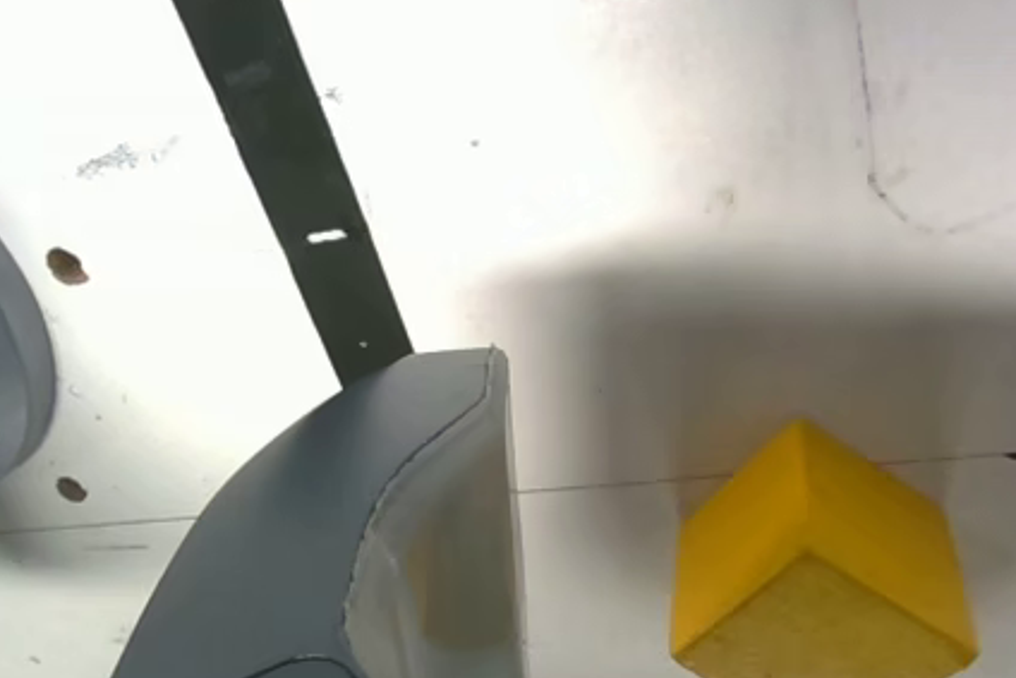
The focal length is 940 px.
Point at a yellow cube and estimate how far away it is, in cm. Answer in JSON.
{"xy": [820, 597], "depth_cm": 16.6}
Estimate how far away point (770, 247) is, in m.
0.170
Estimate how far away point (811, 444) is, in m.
0.185
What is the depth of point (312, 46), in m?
0.164
